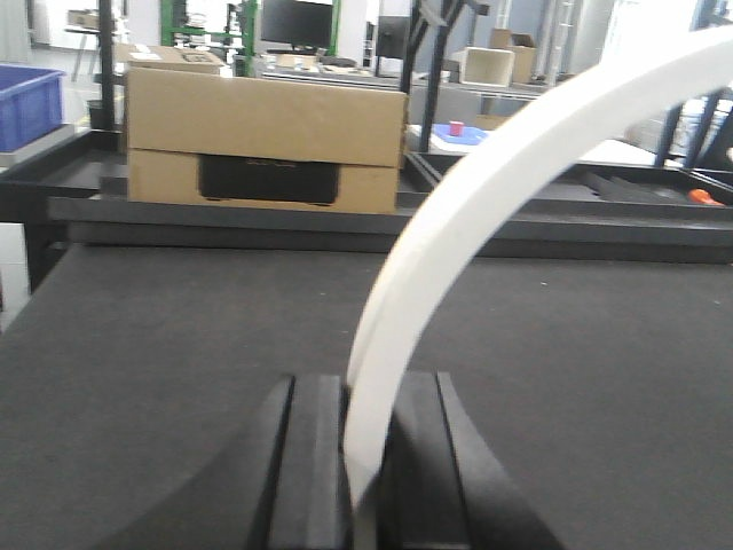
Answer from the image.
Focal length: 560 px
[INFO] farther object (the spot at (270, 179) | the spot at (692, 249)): the spot at (692, 249)
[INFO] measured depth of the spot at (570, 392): 27.2 inches
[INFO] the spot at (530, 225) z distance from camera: 41.1 inches
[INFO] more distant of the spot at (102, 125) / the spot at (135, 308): the spot at (102, 125)
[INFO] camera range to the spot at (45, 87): 62.2 inches
